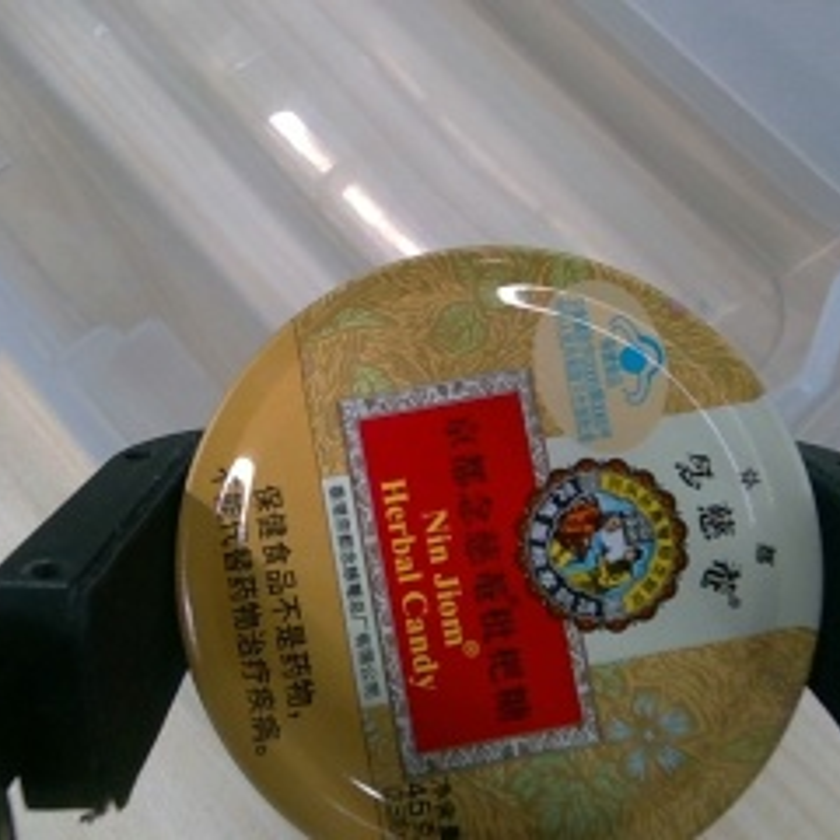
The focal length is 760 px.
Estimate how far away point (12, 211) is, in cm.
24.3
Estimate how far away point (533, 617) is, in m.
0.069
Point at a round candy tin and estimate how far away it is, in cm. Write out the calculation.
Location: (502, 575)
Opposite edges: (183, 542), (817, 542)
Size in the image = 817 - 183 = 634 px
Physical size ≈ 5.9 cm
Distance = focal length * physical size / size in the image = 760 * 5.9 / 634 = 7.1 cm
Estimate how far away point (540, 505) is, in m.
0.070
